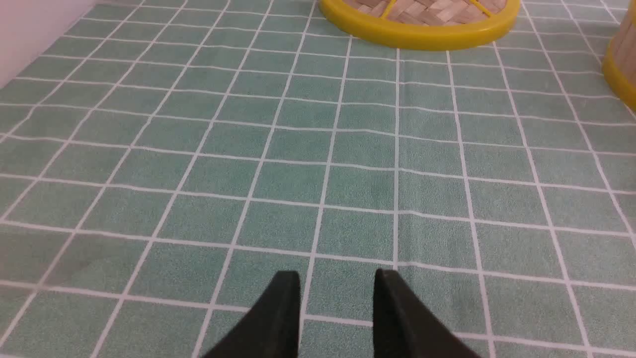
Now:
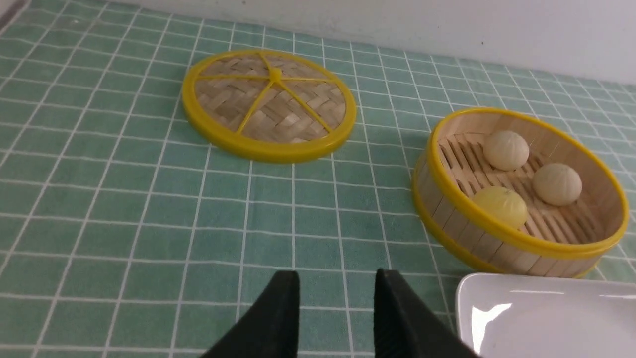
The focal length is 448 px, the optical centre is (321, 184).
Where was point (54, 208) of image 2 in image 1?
[196, 85]
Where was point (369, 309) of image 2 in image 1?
[570, 187]
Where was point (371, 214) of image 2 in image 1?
[555, 95]
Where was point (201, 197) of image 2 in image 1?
[345, 78]
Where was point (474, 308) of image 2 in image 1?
out of view
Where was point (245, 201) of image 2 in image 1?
[395, 82]
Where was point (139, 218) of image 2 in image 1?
[281, 94]
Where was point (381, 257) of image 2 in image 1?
[577, 136]
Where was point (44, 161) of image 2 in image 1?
[186, 49]
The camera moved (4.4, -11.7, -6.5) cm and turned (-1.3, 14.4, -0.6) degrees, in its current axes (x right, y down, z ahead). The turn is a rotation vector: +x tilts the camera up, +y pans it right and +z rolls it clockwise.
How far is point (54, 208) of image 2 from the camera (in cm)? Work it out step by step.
Match in image 1: (196, 85)
Lens distortion: small
Without the rotation = (196, 85) rotated by (1.3, -14.4, 0.6) degrees = (63, 60)
Parallax in y = 60 − 208 = -148 px
Pixels from centre = 60 − 184 = -124 px
Depth = (focal length × move down − pixels from centre × move ahead) / parallax = (448 × (-11.7) − (-124) × (-6.5)) / (-148) = (-5241.6 − 806) / (-148) = -6047.6 / (-148) = 40.9 cm
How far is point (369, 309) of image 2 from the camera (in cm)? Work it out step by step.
Match in image 1: (570, 187)
Lens distortion: small
Without the rotation = (570, 187) rotated by (1.3, -14.4, 0.6) degrees = (438, 179)
Parallax in y = 179 − 309 = -130 px
Pixels from centre = 179 − 184 = -5 px
Depth = (focal length × move down − pixels from centre × move ahead) / parallax = (448 × (-11.7) − (-5) × (-6.5)) / (-130) = (-5241.6 − 32.5) / (-130) = -5274.1 / (-130) = 40.6 cm
